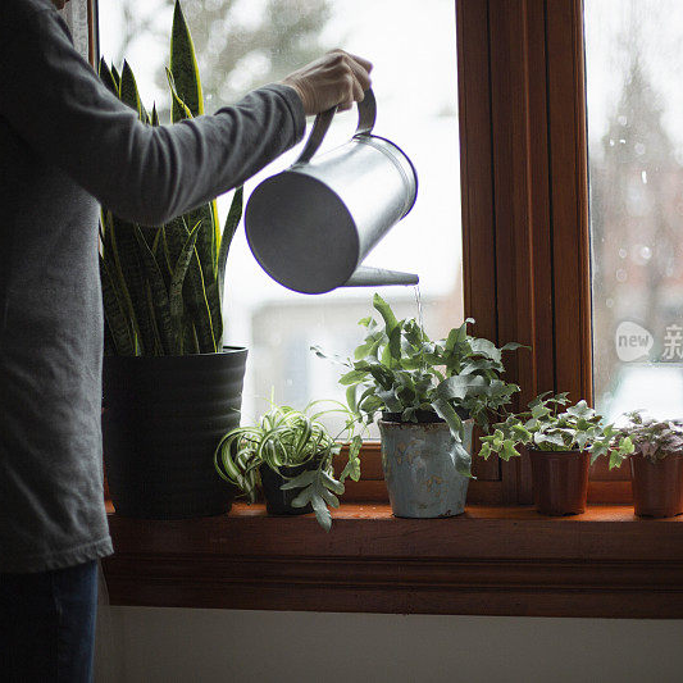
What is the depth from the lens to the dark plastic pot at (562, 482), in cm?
133.3
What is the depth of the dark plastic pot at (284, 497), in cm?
139.5
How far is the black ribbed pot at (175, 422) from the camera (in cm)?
135.6
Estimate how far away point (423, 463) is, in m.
1.336
